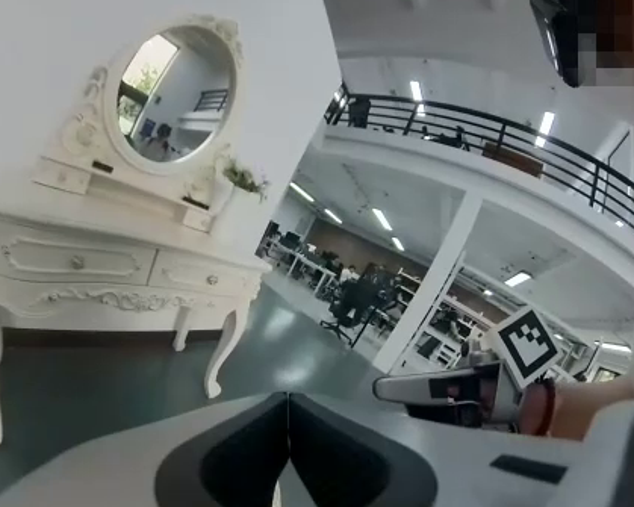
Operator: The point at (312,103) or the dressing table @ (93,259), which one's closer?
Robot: dressing table @ (93,259)
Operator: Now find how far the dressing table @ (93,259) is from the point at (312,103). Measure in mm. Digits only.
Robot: 1360
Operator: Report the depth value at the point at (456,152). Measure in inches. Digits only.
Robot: 103.3
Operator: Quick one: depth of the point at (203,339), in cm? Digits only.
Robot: 133.4
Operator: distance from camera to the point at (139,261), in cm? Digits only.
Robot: 48.8
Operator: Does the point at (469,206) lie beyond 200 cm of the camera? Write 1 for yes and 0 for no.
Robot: 1
